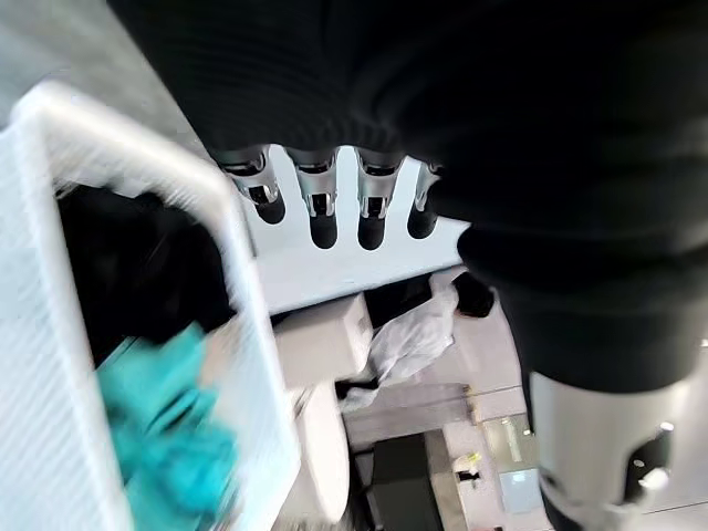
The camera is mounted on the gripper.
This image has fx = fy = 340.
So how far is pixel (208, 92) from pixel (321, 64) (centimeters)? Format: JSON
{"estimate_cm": 2.9}

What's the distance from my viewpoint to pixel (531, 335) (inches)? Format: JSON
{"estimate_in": 3.1}

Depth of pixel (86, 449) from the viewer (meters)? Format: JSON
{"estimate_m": 0.257}

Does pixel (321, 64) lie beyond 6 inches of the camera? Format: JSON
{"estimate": false}

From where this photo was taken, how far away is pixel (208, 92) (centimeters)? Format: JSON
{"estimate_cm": 7.6}

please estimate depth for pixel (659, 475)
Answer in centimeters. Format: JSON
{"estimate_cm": 8.7}

